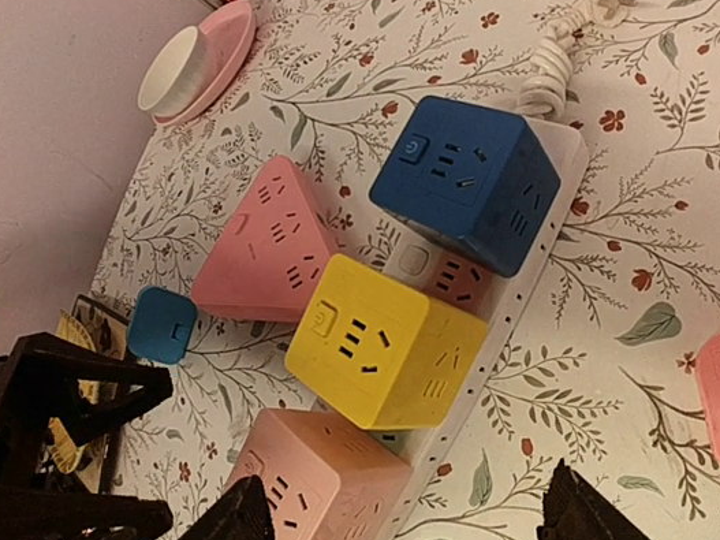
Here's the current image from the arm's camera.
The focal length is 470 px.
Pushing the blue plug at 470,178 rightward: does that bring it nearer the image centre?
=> no
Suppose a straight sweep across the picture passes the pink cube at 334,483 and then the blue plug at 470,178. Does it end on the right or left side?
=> right
